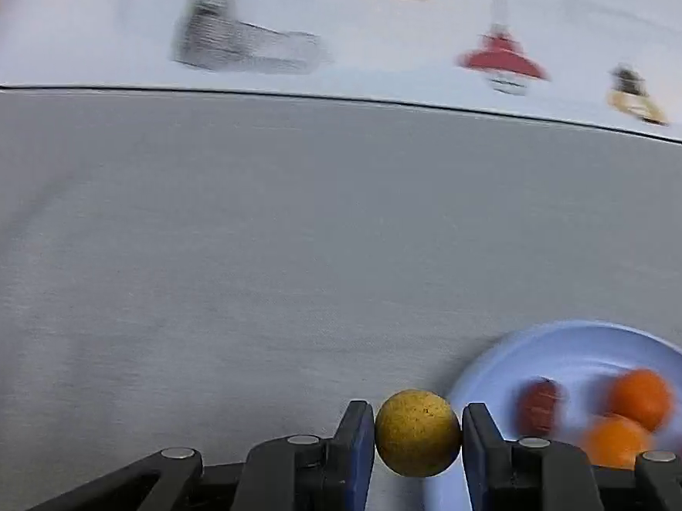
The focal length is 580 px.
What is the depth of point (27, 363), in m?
0.234
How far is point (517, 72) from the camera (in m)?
0.490
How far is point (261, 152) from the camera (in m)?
0.365
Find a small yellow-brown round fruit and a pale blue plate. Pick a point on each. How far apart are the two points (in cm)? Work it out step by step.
Small yellow-brown round fruit: pixel (417, 433), depth ≈ 13.9 cm
Pale blue plate: pixel (593, 348), depth ≈ 30.6 cm
Offset across the image ≈ 9.5 cm
Depth offset = 30.6 − 13.9 = 16.7 cm
Distance = √(offset across the image² + depth offset²) = √(9.5² + 16.7²) = 19.2 cm
